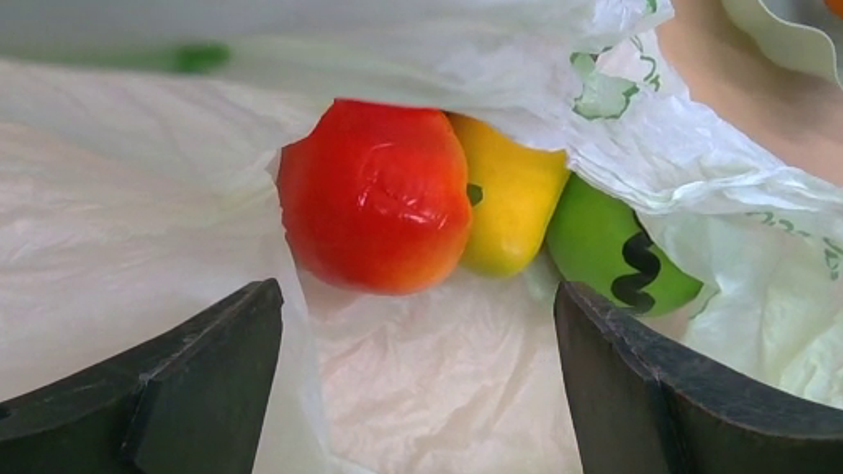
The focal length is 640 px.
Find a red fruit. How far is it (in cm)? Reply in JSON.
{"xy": [375, 196], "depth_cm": 21.5}
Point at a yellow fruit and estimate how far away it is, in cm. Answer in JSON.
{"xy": [508, 196], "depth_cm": 25.6}
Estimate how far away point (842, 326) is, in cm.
23.9
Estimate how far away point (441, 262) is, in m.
0.230
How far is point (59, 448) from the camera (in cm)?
6.4
